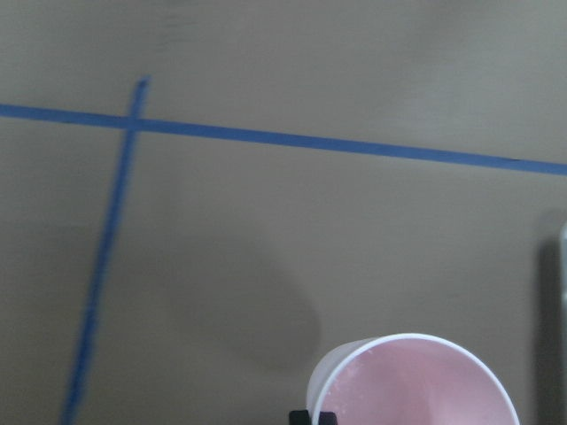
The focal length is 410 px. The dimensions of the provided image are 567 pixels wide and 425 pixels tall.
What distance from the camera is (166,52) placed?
0.324m

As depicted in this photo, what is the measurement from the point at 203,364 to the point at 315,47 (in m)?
0.259

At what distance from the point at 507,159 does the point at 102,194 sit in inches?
12.36

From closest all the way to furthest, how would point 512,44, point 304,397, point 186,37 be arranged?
point 304,397
point 186,37
point 512,44

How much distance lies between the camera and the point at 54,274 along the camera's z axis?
28.0 centimetres

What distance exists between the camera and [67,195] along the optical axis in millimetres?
292

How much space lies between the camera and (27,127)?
0.985ft

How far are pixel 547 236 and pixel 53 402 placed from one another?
373mm

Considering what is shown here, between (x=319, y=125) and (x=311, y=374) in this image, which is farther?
(x=319, y=125)

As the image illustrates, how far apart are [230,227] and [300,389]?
4.79 inches

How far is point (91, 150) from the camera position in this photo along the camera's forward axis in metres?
0.301

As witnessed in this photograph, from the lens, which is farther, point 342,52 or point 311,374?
point 342,52

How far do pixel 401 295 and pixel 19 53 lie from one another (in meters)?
0.340

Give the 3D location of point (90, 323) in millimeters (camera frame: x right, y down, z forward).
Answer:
(-129, 73, 275)

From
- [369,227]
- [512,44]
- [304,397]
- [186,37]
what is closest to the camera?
[304,397]

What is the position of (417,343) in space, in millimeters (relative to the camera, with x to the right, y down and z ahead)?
(72, 70, 223)

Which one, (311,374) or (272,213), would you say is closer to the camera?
(311,374)

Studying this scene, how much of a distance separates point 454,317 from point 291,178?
157 millimetres

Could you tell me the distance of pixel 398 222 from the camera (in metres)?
0.312

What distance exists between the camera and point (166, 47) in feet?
1.068

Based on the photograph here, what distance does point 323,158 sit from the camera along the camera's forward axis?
318 mm

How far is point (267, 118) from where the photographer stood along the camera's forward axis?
1.052ft

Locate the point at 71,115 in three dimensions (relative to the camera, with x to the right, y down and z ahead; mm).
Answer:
(-158, -74, 305)
